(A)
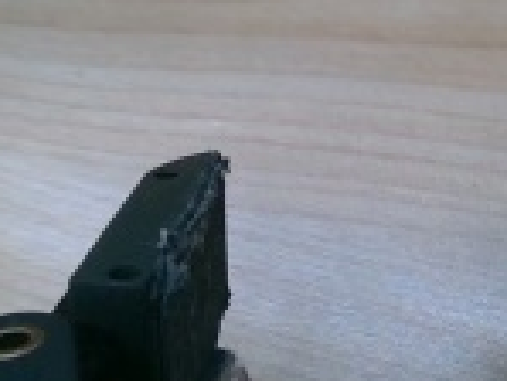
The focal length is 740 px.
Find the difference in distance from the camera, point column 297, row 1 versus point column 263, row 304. 3.9 cm
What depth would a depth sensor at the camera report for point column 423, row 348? 12.2 cm
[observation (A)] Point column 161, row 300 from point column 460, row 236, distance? 7.5 cm
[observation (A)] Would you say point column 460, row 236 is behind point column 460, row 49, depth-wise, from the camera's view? Nope
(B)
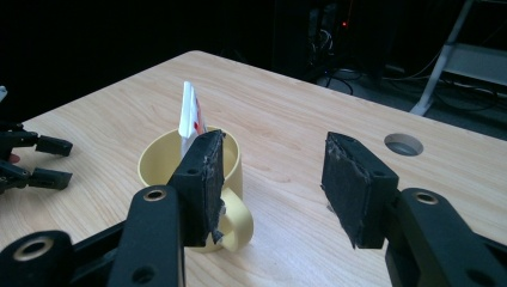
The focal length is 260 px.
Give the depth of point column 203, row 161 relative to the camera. 7.9 cm
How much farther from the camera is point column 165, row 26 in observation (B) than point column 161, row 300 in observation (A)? 99.4 cm
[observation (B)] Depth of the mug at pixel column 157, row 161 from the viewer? 24.1 cm
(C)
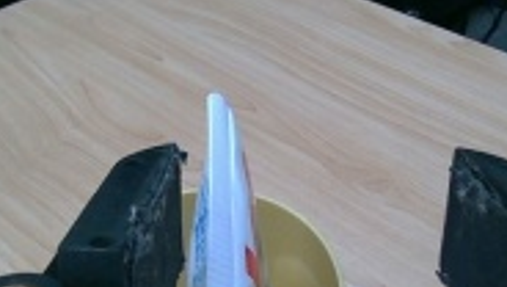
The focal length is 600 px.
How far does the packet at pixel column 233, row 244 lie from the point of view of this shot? 10.8 cm
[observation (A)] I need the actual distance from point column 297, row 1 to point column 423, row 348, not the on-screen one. 8.6 cm
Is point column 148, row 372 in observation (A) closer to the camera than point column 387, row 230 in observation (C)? Yep
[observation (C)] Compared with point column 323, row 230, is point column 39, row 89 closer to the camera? Nope
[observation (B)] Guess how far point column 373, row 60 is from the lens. 151.7 cm
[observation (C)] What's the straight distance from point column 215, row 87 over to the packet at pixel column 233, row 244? 32.4 cm
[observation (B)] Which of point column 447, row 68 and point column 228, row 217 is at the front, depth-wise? Point column 228, row 217
